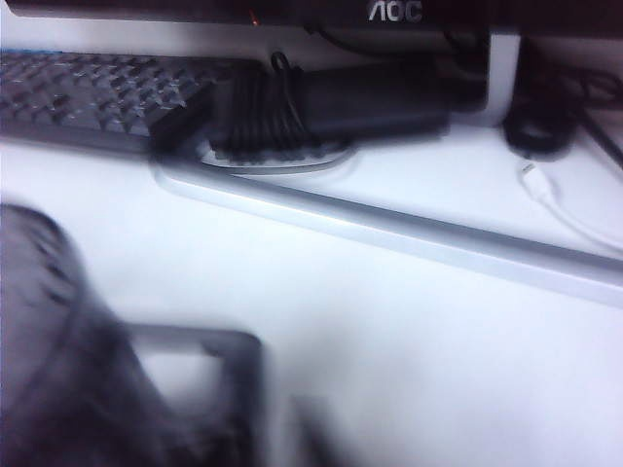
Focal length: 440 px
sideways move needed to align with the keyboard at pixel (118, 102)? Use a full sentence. With respect to the gripper tips, the lateral displacement of the keyboard at pixel (118, 102) is 5.2 inches to the left.
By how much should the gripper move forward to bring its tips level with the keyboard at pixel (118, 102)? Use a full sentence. In the pointing direction, the distance still to close between the jaws and the keyboard at pixel (118, 102) is 9.4 inches.
